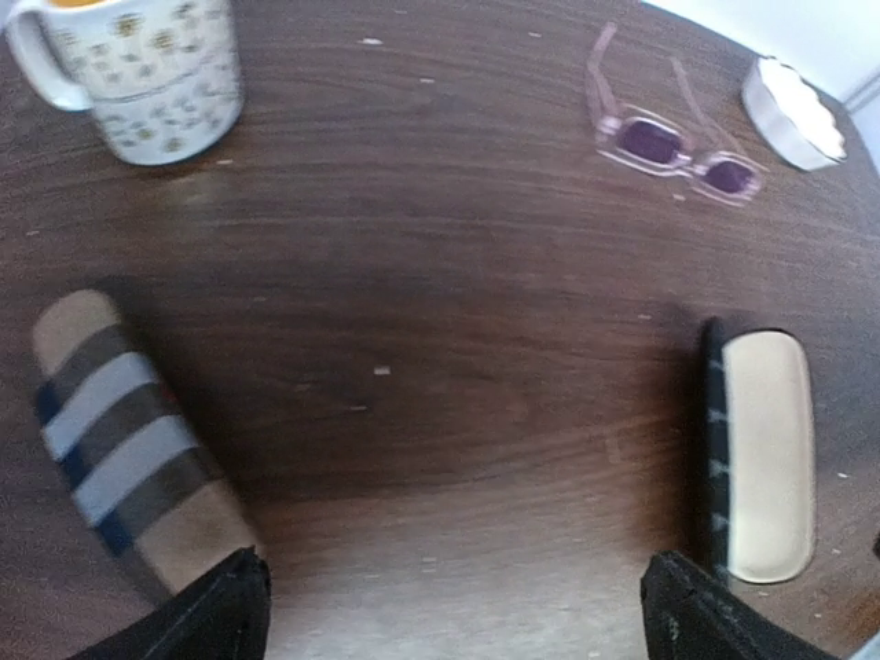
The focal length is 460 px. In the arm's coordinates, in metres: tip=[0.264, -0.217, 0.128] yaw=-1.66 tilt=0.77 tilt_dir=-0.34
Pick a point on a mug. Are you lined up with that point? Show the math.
Mug: pixel (151, 65)
Where the gripper would land, going straight down: (395, 532)
Gap right in the image ≈ -0.133 m
Gap up in the image ≈ 0.185 m
Image right, in the arm's axes = (cos(yaw), sin(yaw)) = (cos(-1.66), sin(-1.66)) = (-0.089, -0.996)
Image up, in the arm's axes = (-sin(yaw), cos(yaw)) = (0.996, -0.089)
Move = gap right × image right + gap up × image up = -0.133 × (-0.089, -0.996) + 0.185 × (0.996, -0.089) = (0.196, 0.116) m
New position = tip + move = (0.264, -0.217) + (0.196, 0.116) = (0.460, -0.101) m
Length of the move = √(0.196² + 0.116²) = 0.228 m
Lined up (within 0.02 m)? 0.228 ≥ 0.02, so no
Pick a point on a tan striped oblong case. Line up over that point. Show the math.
Tan striped oblong case: pixel (147, 487)
Where the gripper would land, going straight down: (395, 532)
Gap right in the image ≈ -0.105 m
Gap up in the image ≈ 0.013 m
Image right, in the arm's axes = (cos(yaw), sin(yaw)) = (cos(-1.66), sin(-1.66)) = (-0.089, -0.996)
Image up, in the arm's axes = (-sin(yaw), cos(yaw)) = (0.996, -0.089)
Move = gap right × image right + gap up × image up = -0.105 × (-0.089, -0.996) + 0.013 × (0.996, -0.089) = (0.022, 0.103) m
New position = tip + move = (0.264, -0.217) + (0.022, 0.103) = (0.286, -0.114) m
Length of the move = √(0.022² + 0.103²) = 0.105 m
Lined up before moving (within 0.02 m)? 0.105 ≥ 0.02, so no
